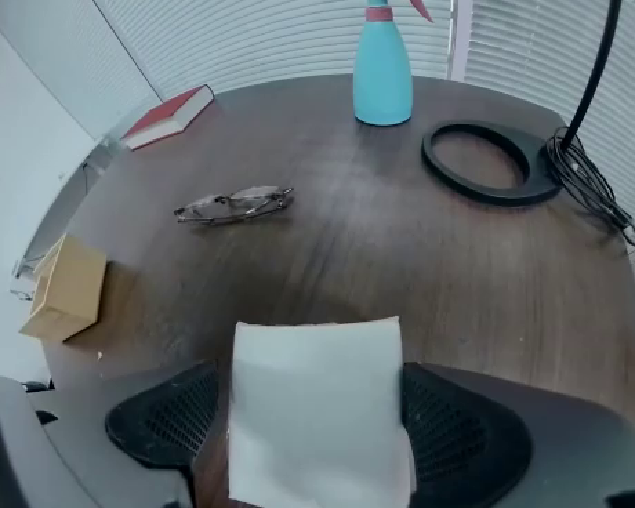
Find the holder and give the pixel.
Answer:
[66,286]

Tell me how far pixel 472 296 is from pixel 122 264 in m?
0.41

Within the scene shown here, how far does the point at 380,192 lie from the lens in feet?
0.66

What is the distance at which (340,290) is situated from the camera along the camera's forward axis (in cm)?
16.1

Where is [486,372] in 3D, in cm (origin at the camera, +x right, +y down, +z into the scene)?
(11.9, 8.1, 11.2)

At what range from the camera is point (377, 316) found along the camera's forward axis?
0.15 metres

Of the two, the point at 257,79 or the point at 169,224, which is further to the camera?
the point at 257,79

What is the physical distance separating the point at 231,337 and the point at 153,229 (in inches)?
8.35

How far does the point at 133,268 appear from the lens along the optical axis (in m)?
0.22

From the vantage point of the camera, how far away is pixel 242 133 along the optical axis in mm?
321

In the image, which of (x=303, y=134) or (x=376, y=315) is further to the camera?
(x=303, y=134)

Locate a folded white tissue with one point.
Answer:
(316, 391)

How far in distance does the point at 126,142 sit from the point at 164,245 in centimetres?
56.4

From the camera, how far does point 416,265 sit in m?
0.16

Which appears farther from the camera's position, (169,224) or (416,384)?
(169,224)

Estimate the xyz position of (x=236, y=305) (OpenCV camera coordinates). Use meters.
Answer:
(-0.070, 0.045, 0.170)

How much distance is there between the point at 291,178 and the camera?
0.23 m

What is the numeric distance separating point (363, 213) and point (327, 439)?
0.17 metres

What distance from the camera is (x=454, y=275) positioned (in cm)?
14.9
